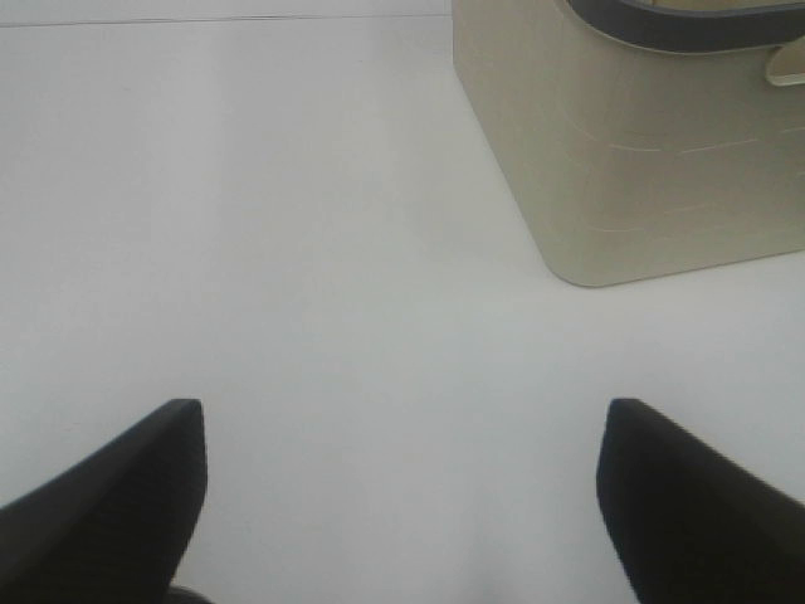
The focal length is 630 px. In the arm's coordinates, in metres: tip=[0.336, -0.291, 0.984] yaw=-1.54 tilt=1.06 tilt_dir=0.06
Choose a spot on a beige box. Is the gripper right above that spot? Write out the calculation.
Beige box: pixel (629, 151)
Where the gripper would land: below the picture
Offset right in the picture ~ 0.121 m
Offset up in the picture ~ 0.215 m
Picture right, in the arm's axes = (cos(yaw), sin(yaw)) = (cos(-1.54), sin(-1.54)) = (0.031, -1.000)
Picture up, in the arm's axes = (-sin(yaw), cos(yaw)) = (1.000, 0.031)
Move = offset right * picture right + offset up * picture up = 0.121 * (0.031, -1.000) + 0.215 * (1.000, 0.031) = (0.219, -0.114) m
Goal = tip + move = (0.336, -0.291) + (0.219, -0.114) = (0.555, -0.405) m
Distance to move = sqrt(0.219**2 + (-0.114)**2) = 0.247 m
Lined up (within 0.02 m)? 0.247 >= 0.02, so no
